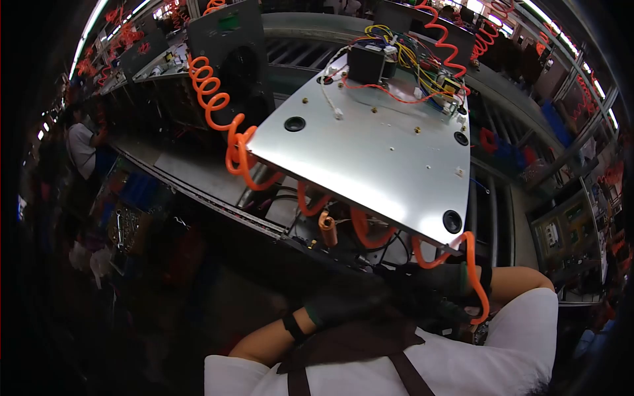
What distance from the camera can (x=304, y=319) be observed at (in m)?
0.328

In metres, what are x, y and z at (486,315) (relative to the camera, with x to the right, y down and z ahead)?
(0.195, 0.146, 0.162)

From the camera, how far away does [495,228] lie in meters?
0.694

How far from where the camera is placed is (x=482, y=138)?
2.701 feet

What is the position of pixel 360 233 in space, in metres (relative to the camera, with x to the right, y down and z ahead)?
(0.037, 0.041, 0.228)

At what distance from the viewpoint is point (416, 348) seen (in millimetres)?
197

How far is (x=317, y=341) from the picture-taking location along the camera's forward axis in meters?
0.261

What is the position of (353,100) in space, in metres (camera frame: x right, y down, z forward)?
(0.040, -0.156, 0.296)

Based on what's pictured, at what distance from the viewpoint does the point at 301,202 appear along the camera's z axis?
23.2 centimetres

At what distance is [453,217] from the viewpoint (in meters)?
0.213

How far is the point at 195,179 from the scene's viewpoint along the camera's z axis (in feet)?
2.341

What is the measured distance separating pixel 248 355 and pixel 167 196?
0.715 m

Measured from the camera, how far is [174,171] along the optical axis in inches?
27.68
